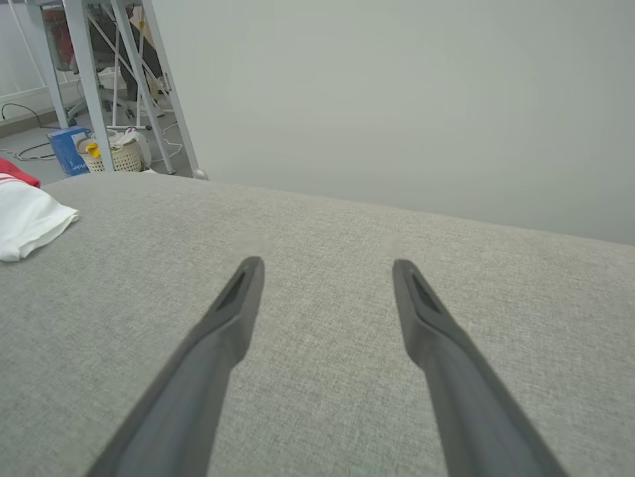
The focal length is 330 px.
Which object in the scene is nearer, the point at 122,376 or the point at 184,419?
the point at 184,419

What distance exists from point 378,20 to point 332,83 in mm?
102

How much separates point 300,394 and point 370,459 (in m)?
0.041

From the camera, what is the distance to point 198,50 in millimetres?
563

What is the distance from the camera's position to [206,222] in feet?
1.000

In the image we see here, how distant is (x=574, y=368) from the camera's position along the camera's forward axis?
0.157 metres

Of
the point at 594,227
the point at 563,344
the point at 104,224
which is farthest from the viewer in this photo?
the point at 594,227

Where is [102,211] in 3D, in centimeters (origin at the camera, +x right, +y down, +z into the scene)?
(-23.0, -2.9, 34.2)

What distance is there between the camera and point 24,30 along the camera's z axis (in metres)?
2.142

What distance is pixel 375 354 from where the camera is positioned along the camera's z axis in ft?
0.563

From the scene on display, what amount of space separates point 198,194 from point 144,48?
2.158 metres

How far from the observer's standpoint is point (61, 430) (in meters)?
0.151

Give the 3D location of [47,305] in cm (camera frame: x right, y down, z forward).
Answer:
(-19.0, 4.7, 22.4)

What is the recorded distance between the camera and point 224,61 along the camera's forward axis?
1.805ft

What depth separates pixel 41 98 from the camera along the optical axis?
2270 mm

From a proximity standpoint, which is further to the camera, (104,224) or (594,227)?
(594,227)

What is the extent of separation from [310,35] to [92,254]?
0.396 metres
